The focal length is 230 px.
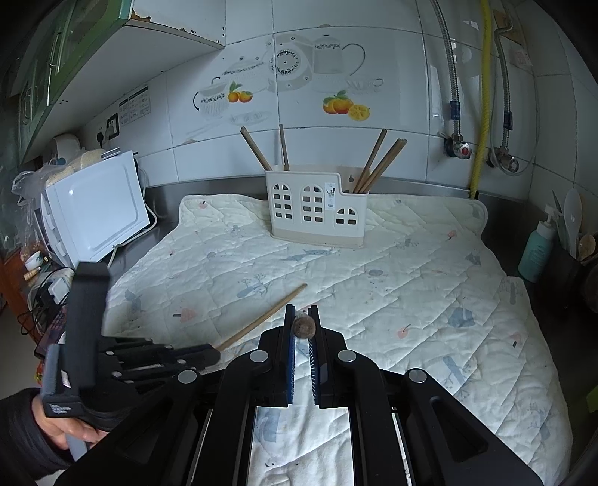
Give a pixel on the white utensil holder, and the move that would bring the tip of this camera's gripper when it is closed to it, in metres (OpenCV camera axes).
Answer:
(317, 208), offset (0.033, -0.121, 0.284)

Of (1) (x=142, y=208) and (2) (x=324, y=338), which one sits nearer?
(2) (x=324, y=338)

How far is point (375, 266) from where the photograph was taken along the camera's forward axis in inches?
14.68

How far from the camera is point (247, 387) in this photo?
62 millimetres

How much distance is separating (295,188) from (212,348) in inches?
11.92

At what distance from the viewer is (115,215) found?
18.76 inches

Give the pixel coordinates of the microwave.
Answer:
(93, 209)

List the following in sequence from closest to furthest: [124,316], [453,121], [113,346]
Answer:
[113,346] → [124,316] → [453,121]

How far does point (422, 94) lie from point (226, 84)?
44.7 centimetres

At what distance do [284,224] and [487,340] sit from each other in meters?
0.408

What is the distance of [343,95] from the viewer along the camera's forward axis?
1.294 ft

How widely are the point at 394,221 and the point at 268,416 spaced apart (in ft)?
1.444

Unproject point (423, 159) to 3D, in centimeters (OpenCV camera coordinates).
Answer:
(27.4, -20.8, 42.0)

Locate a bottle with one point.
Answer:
[536, 251]

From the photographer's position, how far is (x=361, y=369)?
0.069m

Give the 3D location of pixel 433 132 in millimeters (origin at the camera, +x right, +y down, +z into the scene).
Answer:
(291, -262, 381)

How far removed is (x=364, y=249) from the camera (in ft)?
1.399

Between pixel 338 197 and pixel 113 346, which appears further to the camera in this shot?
pixel 338 197

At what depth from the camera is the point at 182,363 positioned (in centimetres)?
16.9

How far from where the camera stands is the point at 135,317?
0.934 ft

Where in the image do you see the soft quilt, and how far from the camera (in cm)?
(374, 299), 30.7 cm
